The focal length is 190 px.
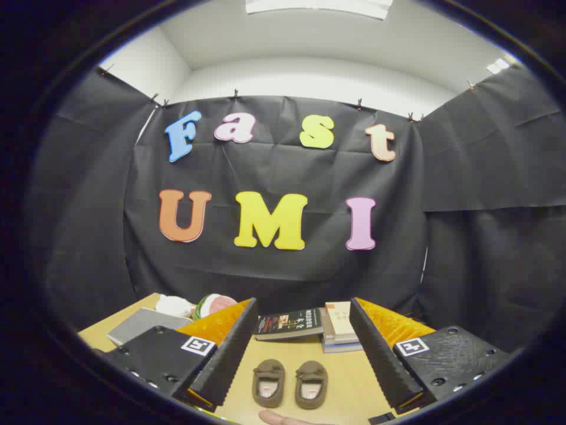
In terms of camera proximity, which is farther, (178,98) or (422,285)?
(178,98)

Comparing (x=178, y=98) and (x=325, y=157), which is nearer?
(x=325, y=157)

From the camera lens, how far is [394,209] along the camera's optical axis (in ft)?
2.970

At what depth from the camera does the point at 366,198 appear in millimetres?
918

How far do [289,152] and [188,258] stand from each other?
0.852 metres

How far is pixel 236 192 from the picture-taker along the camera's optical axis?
0.958 m

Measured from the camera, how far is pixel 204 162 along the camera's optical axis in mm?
979

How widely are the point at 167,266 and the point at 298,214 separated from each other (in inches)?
32.74

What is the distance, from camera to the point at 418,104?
97.8 cm

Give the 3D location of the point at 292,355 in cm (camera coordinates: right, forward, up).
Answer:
(0.3, 46.7, -55.5)

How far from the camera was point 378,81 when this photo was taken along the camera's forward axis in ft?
3.374

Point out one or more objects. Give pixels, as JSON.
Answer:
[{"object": "table", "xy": [354, 378]}]

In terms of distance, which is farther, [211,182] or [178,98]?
[178,98]

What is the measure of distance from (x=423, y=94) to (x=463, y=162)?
1049 mm

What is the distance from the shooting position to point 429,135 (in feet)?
2.665

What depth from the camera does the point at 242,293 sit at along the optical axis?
89.1 cm

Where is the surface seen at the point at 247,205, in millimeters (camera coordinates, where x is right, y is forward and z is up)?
(-181, 950, 39)

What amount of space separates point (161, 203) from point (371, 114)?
144.9 centimetres
